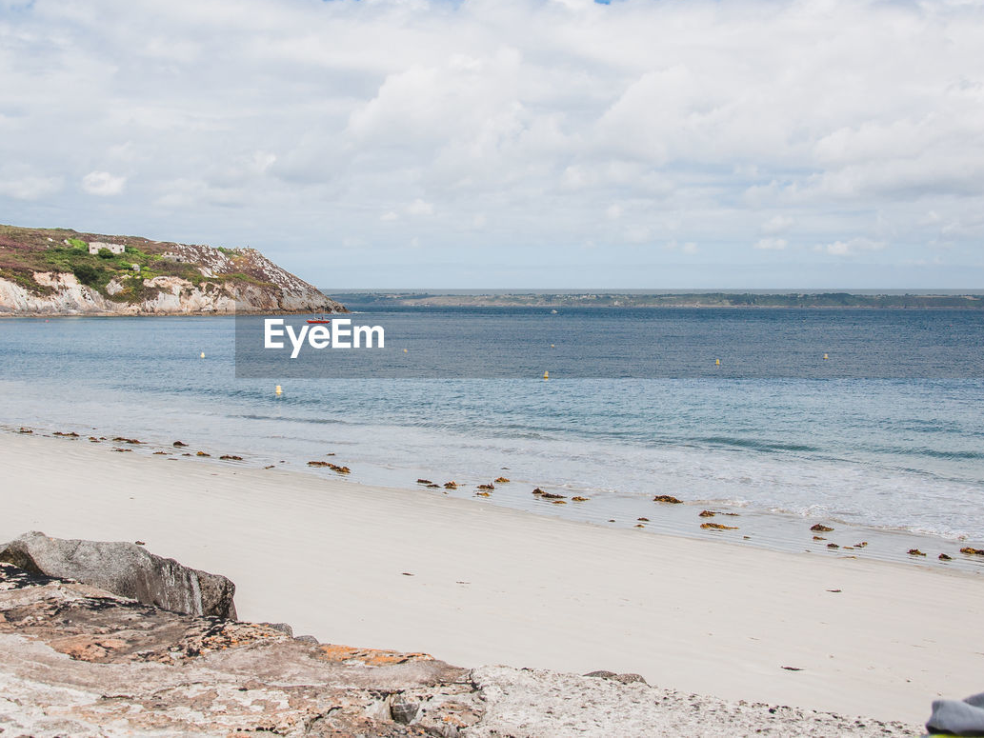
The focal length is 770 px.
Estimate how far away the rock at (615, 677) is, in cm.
450.0
